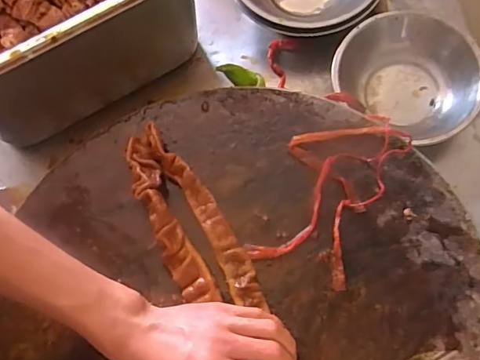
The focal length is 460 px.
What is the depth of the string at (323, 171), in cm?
43.2
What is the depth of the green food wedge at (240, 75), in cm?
52.7
